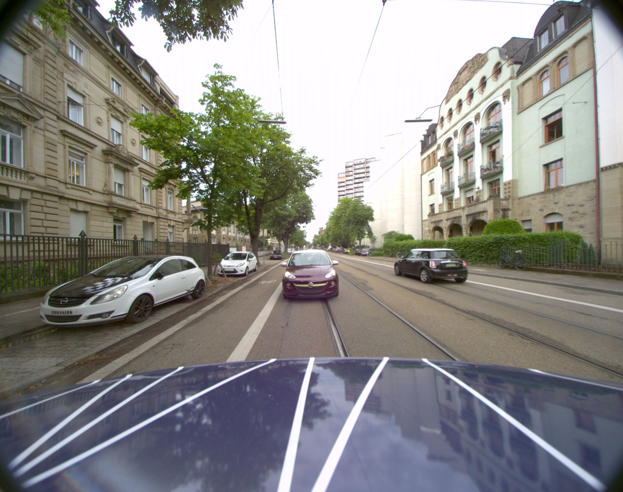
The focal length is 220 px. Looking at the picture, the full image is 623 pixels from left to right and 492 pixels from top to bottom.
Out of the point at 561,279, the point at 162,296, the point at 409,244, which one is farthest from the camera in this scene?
the point at 409,244

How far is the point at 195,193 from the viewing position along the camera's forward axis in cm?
938

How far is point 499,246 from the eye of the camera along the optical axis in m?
13.1

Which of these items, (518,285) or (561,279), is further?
(561,279)

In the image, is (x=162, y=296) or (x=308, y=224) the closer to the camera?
(x=162, y=296)

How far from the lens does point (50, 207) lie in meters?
12.2

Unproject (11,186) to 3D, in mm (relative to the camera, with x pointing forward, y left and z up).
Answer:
(10492, 14441, 2980)

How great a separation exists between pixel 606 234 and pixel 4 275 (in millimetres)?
26600

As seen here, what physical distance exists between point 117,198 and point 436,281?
21498 mm

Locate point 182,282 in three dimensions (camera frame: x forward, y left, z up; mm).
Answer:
(6373, 3809, -978)

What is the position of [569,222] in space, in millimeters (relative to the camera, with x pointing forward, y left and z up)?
(14578, -17104, 1732)

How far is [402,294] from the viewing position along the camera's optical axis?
23.9 feet

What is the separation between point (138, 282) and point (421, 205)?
136 feet

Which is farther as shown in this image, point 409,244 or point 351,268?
point 409,244

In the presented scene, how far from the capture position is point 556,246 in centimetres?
1141

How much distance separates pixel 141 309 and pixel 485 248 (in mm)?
17577

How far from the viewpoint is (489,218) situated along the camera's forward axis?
18534 millimetres

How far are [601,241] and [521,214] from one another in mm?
5540

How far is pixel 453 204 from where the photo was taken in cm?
2607

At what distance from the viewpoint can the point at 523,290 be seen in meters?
7.66

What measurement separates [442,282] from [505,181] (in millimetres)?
17519

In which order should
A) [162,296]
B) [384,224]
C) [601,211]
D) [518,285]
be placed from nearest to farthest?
1. [162,296]
2. [518,285]
3. [601,211]
4. [384,224]

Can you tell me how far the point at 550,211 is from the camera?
15.7 meters
